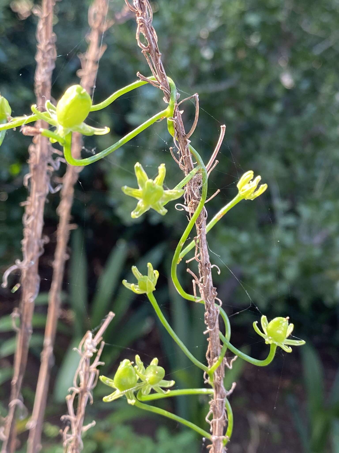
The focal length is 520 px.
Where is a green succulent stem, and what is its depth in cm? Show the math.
Pixel: (188, 230)
Endpoints: (179, 293), (198, 153)
Size in pixels = √((198 − 179)² + (293 − 153)²) = 141 px
Physical size ≈ 5.0 cm
Depth = focal length × physical size ÷ size in pixels = 520 × 5.0 ÷ 141 = 18.4 cm
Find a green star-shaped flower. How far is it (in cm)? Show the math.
Pixel: (151, 192)
Endpoints: (121, 187), (180, 196)
Size in pixels = √((180 − 121)² + (196 − 187)²) = 60 px
Physical size ≈ 1.9 cm
Depth = focal length × physical size ÷ size in pixels = 520 × 1.9 ÷ 60 = 16.5 cm
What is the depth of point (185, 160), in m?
0.186
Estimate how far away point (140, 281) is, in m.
0.196
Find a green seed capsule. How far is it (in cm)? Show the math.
Pixel: (73, 107)
Endpoints: (64, 127), (82, 87)
Size in pixels = √((82 − 64)² + (127 − 87)²) = 44 px
Physical size ≈ 1.4 cm
Depth = focal length × physical size ÷ size in pixels = 520 × 1.4 ÷ 44 = 16.5 cm
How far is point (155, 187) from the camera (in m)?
0.169
